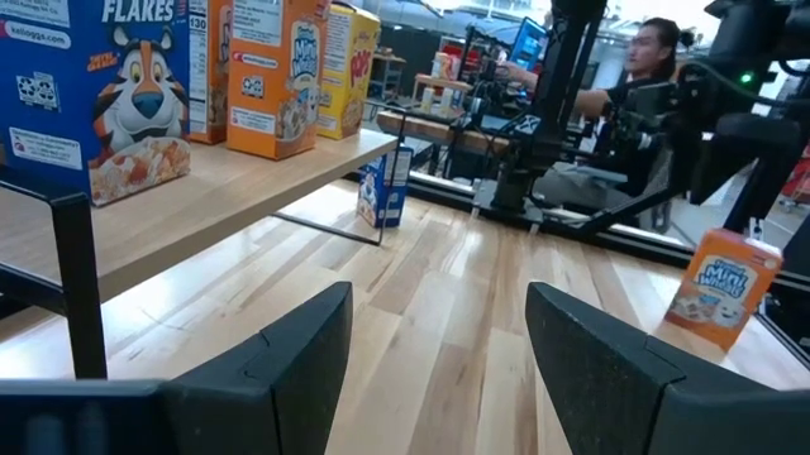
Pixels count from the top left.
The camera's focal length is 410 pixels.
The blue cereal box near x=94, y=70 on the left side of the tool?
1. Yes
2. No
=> 1. Yes
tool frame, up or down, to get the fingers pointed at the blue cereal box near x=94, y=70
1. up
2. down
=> 1. up
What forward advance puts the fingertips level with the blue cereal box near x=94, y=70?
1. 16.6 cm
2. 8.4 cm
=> 2. 8.4 cm
